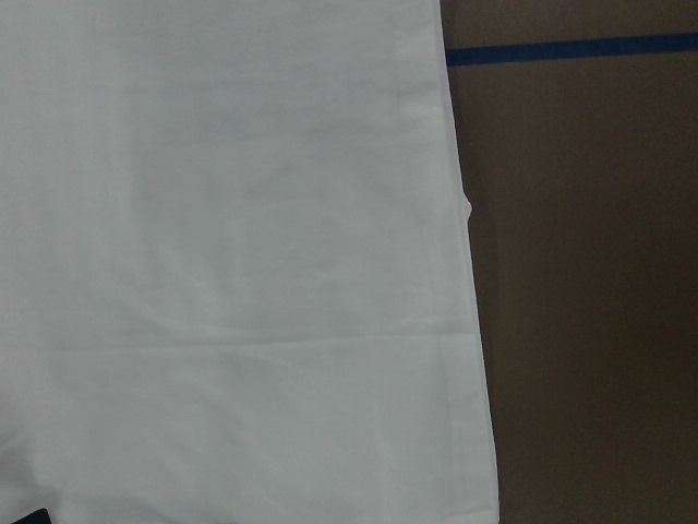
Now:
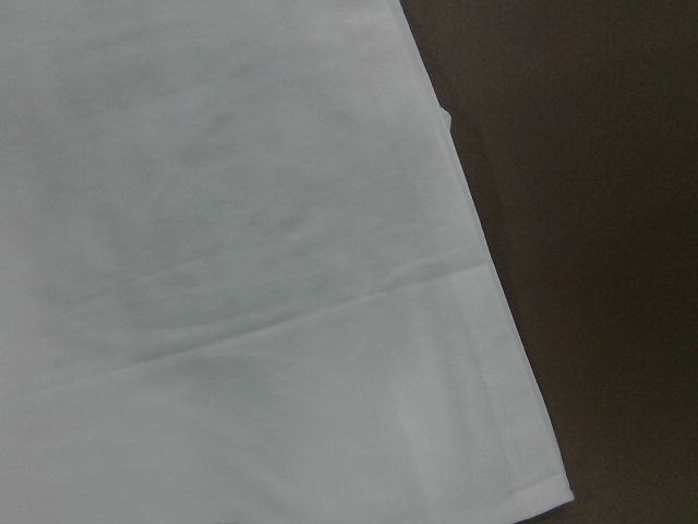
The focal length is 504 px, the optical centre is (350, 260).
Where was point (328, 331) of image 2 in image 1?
[335, 357]
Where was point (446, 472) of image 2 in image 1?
[404, 486]
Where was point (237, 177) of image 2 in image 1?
[288, 219]
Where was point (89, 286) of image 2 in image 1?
[157, 279]
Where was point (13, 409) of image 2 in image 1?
[83, 360]
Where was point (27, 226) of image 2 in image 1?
[118, 222]
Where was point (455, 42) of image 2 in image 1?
[490, 144]
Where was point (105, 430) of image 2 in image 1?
[149, 392]
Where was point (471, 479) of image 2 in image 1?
[422, 497]
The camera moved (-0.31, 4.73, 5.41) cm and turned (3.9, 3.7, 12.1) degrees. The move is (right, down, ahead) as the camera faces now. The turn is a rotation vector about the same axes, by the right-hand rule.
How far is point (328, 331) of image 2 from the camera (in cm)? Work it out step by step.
Match in image 1: (335, 357)
Lens distortion: small
With the camera's turn undone = (335, 357) rotated by (-3.9, -3.7, -12.1) degrees = (327, 398)
Disparity in y = 398 − 331 = 67 px
Pixels from centre = 398 − 260 = 138 px
Depth = (focal length × move down − pixels from centre × move ahead) ÷ disparity = (504 × 4.73 − 138 × 5.41) ÷ 67 = (2383.92 − 746.58) ÷ 67 = 1637.34 ÷ 67 = 24.4 cm
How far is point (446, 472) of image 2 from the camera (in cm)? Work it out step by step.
Match in image 1: (404, 486)
Lens distortion: small
With the camera's turn undone = (404, 486) rotated by (-3.9, -3.7, -12.1) degrees = (424, 513)
Disparity in y = 513 − 472 = 41 px
Pixels from centre = 513 − 260 = 253 px
Depth = (focal length × move down − pixels from centre × move ahead) ÷ disparity = (504 × 4.73 − 253 × 5.41) ÷ 41 = (2383.92 − 1368.73) ÷ 41 = 1015.19 ÷ 41 = 24.8 cm
